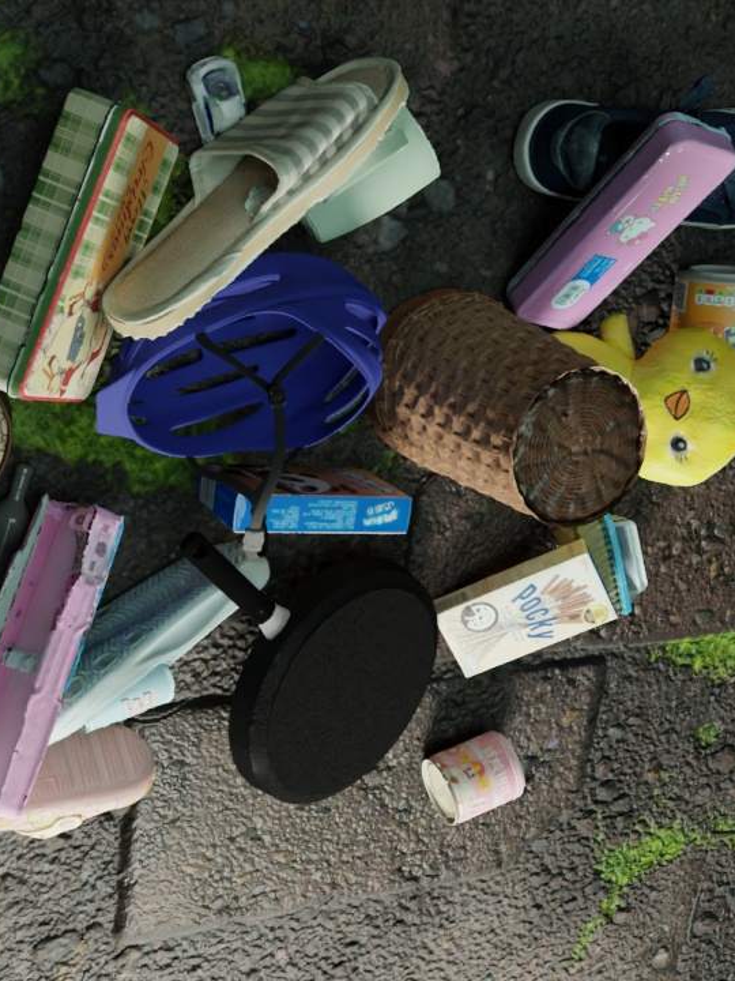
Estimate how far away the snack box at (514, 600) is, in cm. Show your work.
Edge pixels: (445, 644), (600, 578)
True size parallel to the image plane ~ 15.2 cm
Size in the image = sqrt((600 - 445)**2 + (644 - 578)**2) = 168 px
Focal length ~ 1250 px
Depth = focal length * true size / size in the image = 1250 * 15.2 / 168 = 113.1 cm
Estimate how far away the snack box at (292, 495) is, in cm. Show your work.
Edge pixels: (198, 497), (412, 502)
True size parallel to the image plane ~ 17.1 cm
Size in the image = sqrt((412 - 198)**2 + (502 - 497)**2) = 214 px
Depth = focal length * true size / size in the image = 1250 * 17.1 / 214 = 99.9 cm
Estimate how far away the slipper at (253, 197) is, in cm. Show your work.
Edge pixels: (103, 313), (394, 61)
True size parallel to the image plane ~ 26.5 cm
Size in the image = sqrt((394 - 103)**2 + (313 - 61)**2) = 385 px
Depth = focal length * true size / size in the image = 1250 * 26.5 / 385 = 86.0 cm
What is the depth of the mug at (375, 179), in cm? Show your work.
Edge pixels: (422, 128), (319, 242)
True size parallel to the image plane ~ 11.3 cm
Size in the image = sqrt((422 - 319)**2 + (242 - 128)**2) = 154 px
Depth = focal length * true size / size in the image = 1250 * 11.3 / 154 = 91.7 cm
